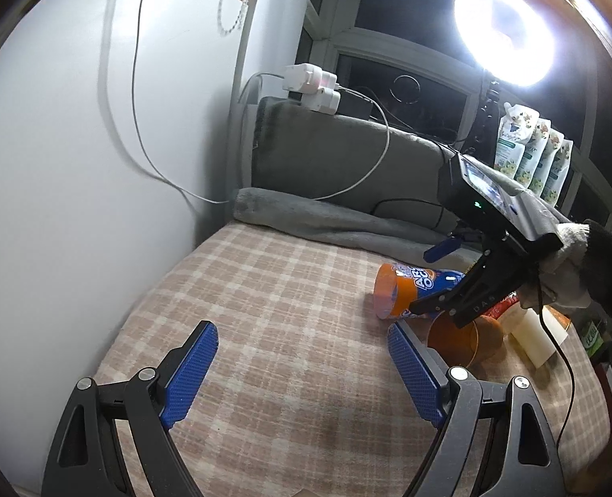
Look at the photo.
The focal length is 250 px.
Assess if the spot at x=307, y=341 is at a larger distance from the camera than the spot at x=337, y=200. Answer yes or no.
no

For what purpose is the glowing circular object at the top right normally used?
Providing light

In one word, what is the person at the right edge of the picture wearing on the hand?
Glove

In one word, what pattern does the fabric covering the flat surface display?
Plaid

